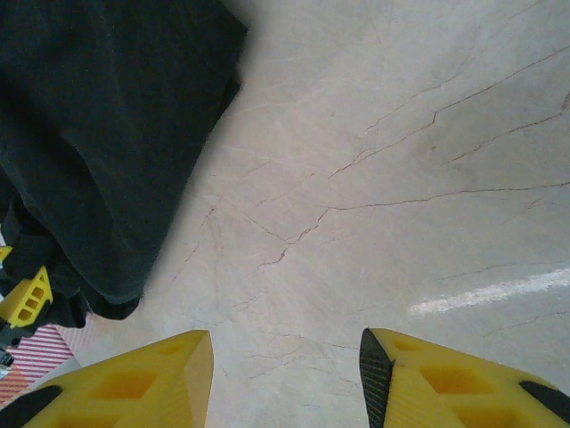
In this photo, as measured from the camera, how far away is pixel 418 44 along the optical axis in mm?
114

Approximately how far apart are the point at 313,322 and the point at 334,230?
0.216 feet

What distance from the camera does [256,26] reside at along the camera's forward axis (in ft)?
0.480

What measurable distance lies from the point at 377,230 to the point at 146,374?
0.361ft

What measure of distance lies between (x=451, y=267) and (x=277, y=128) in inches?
3.73

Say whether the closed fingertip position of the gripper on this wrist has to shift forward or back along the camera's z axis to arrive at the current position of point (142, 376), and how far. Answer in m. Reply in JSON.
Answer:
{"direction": "back", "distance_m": 0.024}

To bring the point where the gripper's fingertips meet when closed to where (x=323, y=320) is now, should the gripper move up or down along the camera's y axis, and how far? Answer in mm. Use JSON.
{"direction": "down", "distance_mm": 24}

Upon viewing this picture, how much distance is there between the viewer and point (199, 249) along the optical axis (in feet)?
0.793

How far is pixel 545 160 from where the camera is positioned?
0.348 feet

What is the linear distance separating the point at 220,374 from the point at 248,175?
0.665 ft

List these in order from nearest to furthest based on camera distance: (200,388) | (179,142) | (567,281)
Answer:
(200,388), (567,281), (179,142)

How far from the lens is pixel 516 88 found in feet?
0.338

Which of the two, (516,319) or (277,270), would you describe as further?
(277,270)

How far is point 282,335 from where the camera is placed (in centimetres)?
22.5

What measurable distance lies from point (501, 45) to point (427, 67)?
0.021 m

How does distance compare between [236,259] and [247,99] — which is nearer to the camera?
[247,99]

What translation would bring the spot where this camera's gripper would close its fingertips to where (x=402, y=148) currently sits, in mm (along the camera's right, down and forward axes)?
(44, -60, 38)

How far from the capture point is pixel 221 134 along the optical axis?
0.185 metres

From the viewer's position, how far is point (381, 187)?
0.467ft

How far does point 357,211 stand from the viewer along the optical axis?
0.504 feet

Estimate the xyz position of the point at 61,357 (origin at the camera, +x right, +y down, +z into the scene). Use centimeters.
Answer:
(-44.0, 28.3, 69.3)

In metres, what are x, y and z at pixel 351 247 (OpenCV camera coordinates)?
(0.033, 0.015, 0.163)

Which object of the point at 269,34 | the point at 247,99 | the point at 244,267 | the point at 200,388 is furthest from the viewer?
the point at 244,267

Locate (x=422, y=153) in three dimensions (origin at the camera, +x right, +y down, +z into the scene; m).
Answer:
(0.052, -0.022, 0.127)

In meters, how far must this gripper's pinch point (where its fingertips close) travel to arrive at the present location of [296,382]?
0.166

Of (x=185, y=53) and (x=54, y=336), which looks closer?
(x=185, y=53)

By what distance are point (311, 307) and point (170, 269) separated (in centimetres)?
13.5
